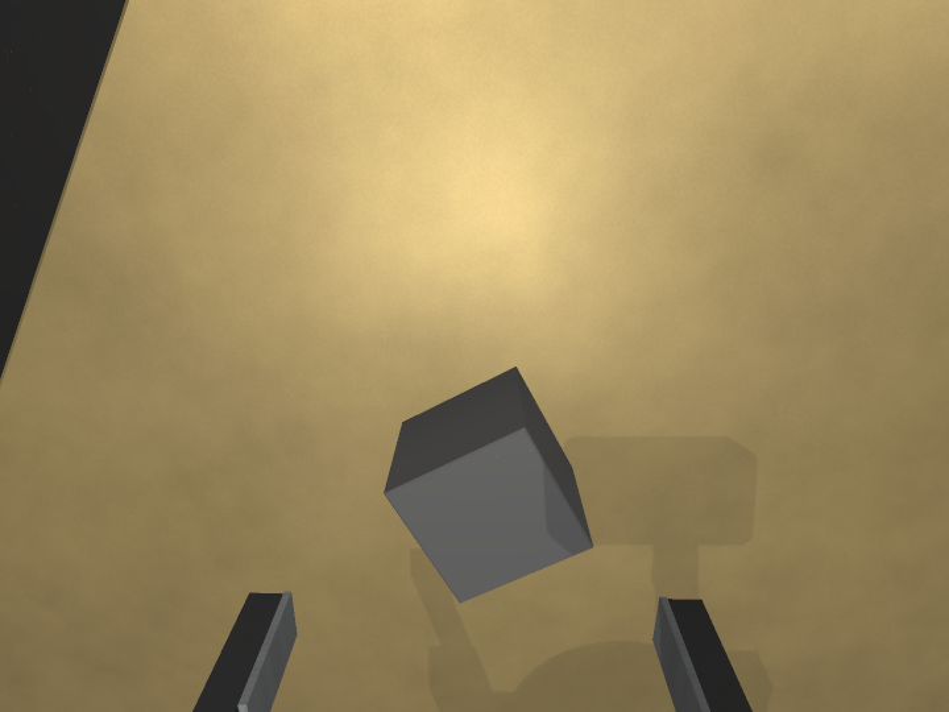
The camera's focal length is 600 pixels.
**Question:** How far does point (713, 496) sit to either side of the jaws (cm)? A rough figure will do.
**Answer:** Roughly 10 cm right.

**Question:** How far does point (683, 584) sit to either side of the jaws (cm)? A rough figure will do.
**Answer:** Roughly 9 cm right.

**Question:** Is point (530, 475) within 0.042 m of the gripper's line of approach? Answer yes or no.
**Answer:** Yes

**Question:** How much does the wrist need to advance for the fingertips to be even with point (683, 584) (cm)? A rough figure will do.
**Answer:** Around 10 cm forward.

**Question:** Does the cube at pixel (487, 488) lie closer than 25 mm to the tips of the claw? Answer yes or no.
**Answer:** No

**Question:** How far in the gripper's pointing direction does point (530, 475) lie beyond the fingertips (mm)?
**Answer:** 52 mm more.

